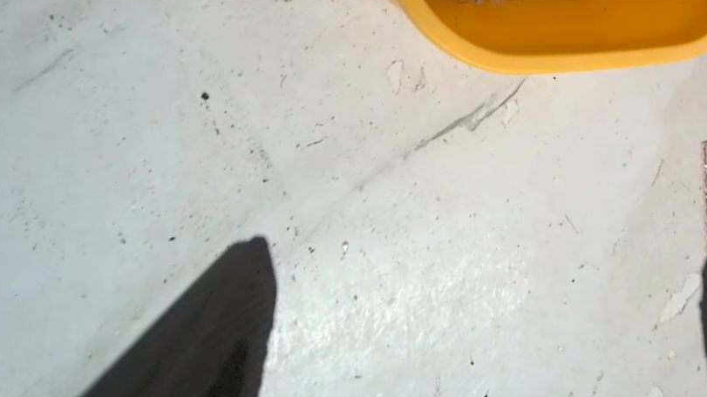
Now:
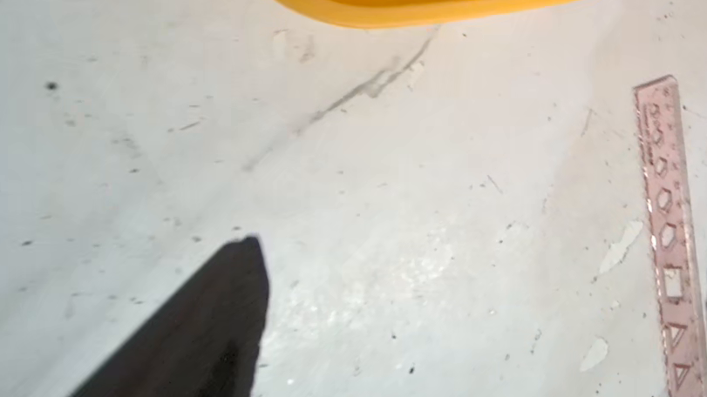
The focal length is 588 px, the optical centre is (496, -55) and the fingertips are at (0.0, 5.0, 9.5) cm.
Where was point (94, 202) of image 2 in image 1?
[229, 206]
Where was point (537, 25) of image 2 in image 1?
[618, 75]
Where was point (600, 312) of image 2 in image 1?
[658, 360]
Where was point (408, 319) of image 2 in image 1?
[486, 347]
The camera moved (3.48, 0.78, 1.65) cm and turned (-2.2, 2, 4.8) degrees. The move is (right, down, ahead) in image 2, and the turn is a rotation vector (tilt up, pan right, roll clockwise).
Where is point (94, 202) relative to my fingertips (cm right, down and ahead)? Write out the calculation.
In image 1: (229, 206)
Lens distortion: small
Without the rotation = (229, 206) rotated by (2.2, -2, -4.8) degrees = (231, 205)
Shift in x = 231 − 94 = 137 px
Pixels from centre = 231 − 496 = -265 px
Depth = (focal length × move right − pixels from centre × move ahead) ÷ shift = (588 × 3.48 − (-265) × 1.65) ÷ 137 = (2046.24 − (-437.25)) ÷ 137 = 2483.49 ÷ 137 = 18.1 cm
Right of the camera ≈ -12.3 cm
Down from the camera ≈ 7.5 cm
Offset = (right, down, depth) − fingertips = (-12.3, 7.5, 18.1) − (0.0, 5.0, 9.5) = (-12.3, 2.5, 8.6) cm
If I closed now, would that point be between the fingertips? no
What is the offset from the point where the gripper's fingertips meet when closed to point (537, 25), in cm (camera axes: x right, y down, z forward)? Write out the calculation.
In image 1: (618, 75)
Lens distortion: small
Without the rotation = (618, 75) rotated by (2.2, -2, -4.8) degrees = (605, 41)
Shift in x = 605 − 537 = 68 px
Pixels from centre = 605 − 496 = 109 px
Depth = (focal length × move right − pixels from centre × move ahead) ÷ shift = (588 × 3.48 − 109 × 1.65) ÷ 68 = (2046.24 − 179.85) ÷ 68 = 1866.39 ÷ 68 = 27.4 cm
Right of the camera ≈ 1.9 cm
Down from the camera ≈ 3.5 cm
Offset = (right, down, depth) − fingertips = (1.9, 3.5, 27.4) − (0.0, 5.0, 9.5) = (1.9, -1.5, 17.9) cm
If I closed now, would that point be between the fingertips? no
